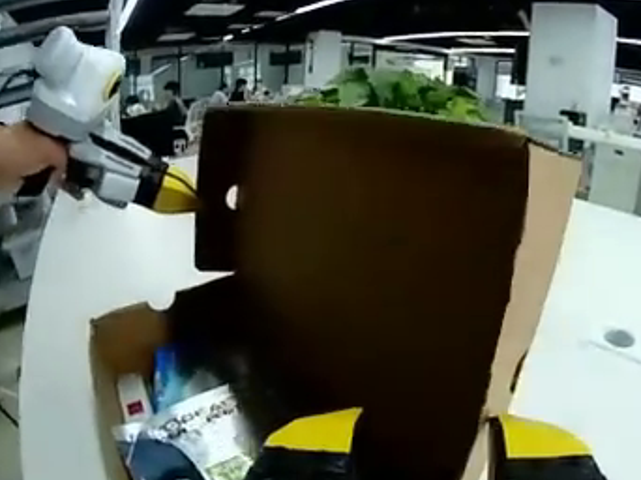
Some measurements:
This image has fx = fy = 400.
Q1. What's the range from the camera to the box at pixel (119, 347), in feet?
A1. approx. 1.1 ft

Q2. What's the range from the camera to point (201, 64), in feet?
A2. approx. 19.0 ft

Q3. What's the range from the camera to point (203, 64), in feet?
A3. approx. 19.0 ft

